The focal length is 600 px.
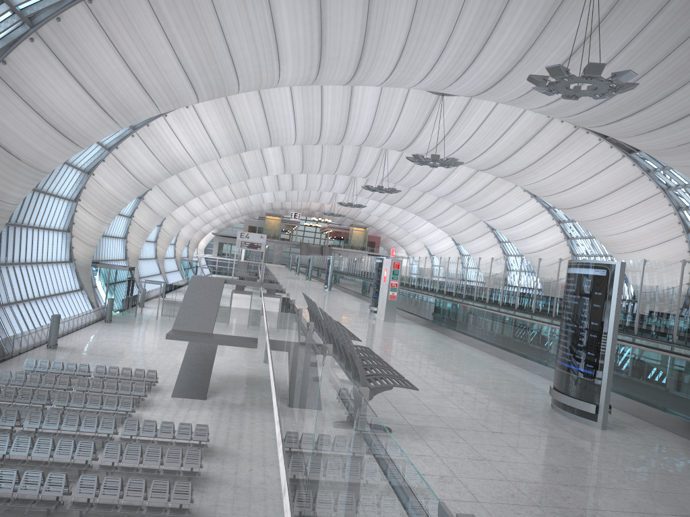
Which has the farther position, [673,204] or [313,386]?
[673,204]

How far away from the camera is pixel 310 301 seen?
926 cm

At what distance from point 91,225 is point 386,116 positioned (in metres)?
23.6

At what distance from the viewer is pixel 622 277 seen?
665 cm

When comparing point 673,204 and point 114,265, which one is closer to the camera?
point 673,204

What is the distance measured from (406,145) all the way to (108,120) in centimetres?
2696

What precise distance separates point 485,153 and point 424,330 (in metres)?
35.3

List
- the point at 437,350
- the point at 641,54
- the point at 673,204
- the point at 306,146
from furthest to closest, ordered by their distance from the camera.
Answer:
the point at 306,146 > the point at 673,204 > the point at 641,54 > the point at 437,350

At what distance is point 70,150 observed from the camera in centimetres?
2886

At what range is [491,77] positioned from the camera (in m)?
30.7

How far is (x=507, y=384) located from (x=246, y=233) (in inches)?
973

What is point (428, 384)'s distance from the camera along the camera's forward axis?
26.6 feet

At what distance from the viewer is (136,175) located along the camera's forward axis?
44406mm

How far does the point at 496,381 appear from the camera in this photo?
905 centimetres

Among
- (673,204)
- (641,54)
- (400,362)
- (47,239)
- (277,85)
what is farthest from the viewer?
(673,204)

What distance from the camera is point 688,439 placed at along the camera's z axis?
6.68 meters

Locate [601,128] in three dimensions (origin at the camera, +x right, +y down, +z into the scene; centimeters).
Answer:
(1514, -770, 3528)

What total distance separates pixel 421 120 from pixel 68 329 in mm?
28568

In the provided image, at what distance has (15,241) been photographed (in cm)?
3462

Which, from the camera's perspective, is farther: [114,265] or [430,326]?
[114,265]

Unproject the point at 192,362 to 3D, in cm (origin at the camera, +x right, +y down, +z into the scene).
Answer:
(-721, 492, 2821)

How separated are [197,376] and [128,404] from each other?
5829 mm

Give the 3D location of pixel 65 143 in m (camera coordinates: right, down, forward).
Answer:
(-13.04, -5.40, 27.90)
